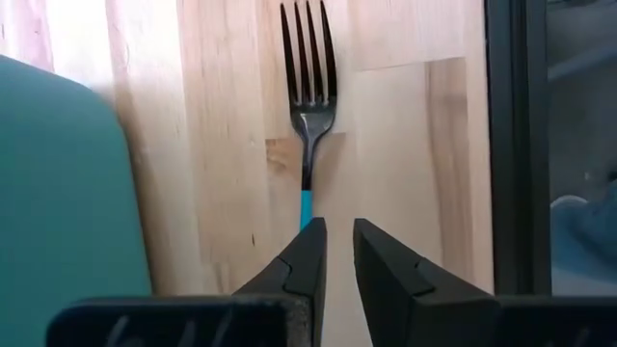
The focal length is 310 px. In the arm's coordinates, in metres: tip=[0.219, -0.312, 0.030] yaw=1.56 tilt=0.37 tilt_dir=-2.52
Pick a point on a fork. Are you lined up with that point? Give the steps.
Fork: pixel (313, 101)
Where the gripper would land: (350, 213)
Offset right in the picture ≈ -0.017 m
Offset up in the picture ≈ 0.051 m
Picture right, in the arm's axes = (cos(yaw), sin(yaw)) = (cos(1.56), sin(1.56)) = (0.011, 1.000)
Picture up, in the arm's axes = (-sin(yaw), cos(yaw)) = (-1.000, 0.011)
Move = offset right × picture right + offset up × picture up = -0.017 × (0.011, 1.000) + 0.051 × (-1.000, 0.011) = (-0.051, -0.016) m
Goal = tip + move = (0.219, -0.312) + (-0.051, -0.016) = (0.168, -0.328) m
Length of the move = √((-0.051)² + (-0.016)²) = 0.053 m
Lined up (within 0.02 m)? 0.053 ≥ 0.02, so no
